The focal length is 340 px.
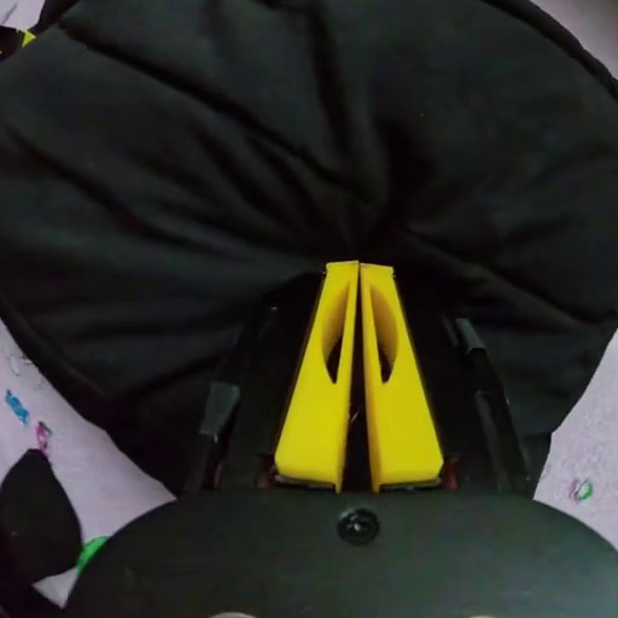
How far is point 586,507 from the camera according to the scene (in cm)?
19.0

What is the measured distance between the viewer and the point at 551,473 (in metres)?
0.198

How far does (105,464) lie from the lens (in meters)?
0.247

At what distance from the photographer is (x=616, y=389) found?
185 millimetres

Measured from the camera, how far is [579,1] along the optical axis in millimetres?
188

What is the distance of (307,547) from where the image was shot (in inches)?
1.83

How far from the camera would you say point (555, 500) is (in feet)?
0.645

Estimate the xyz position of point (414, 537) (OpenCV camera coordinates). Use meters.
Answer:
(0.015, 0.037, 0.046)

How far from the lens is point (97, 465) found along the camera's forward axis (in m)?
0.249

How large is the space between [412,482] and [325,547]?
2.3cm

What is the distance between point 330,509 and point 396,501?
0.43 inches

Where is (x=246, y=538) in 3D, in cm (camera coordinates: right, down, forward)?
(-1.1, 3.7, 4.8)

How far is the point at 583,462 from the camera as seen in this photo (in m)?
0.192

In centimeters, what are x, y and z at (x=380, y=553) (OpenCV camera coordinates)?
(0.9, 3.8, 4.5)
